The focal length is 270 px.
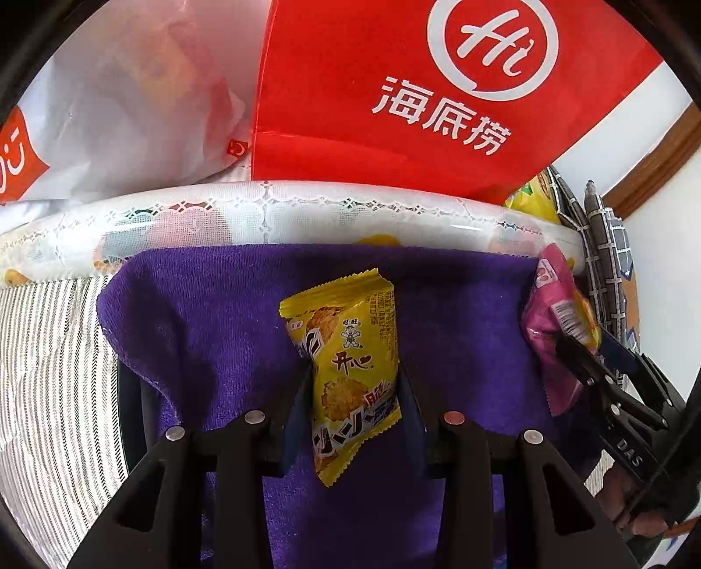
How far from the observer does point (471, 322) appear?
0.589 ft

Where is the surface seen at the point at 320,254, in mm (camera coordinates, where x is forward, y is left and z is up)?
(129, 17, 21)

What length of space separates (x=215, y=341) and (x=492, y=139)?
0.690 ft

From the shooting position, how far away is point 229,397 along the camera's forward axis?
0.376ft

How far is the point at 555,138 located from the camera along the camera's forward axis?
0.134 meters

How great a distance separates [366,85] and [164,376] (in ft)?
0.562

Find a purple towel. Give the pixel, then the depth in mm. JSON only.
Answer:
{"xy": [210, 324], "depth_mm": 122}

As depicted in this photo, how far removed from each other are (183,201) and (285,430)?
10.7 centimetres

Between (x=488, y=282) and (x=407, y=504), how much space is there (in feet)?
0.543

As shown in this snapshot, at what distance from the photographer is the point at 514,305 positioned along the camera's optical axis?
19.9cm

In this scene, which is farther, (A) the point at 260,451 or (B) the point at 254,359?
(B) the point at 254,359

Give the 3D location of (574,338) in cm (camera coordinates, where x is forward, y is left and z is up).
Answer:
(13.3, -14.4, -2.6)

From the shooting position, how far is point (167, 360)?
0.314ft

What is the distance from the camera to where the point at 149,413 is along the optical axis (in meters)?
0.081

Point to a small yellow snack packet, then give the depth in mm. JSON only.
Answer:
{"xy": [345, 345], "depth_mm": 93}

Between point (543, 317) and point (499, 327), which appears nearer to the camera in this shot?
point (543, 317)

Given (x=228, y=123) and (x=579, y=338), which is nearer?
(x=579, y=338)

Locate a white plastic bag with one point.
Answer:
(109,109)

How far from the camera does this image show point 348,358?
9.3cm

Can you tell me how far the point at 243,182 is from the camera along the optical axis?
0.380 ft
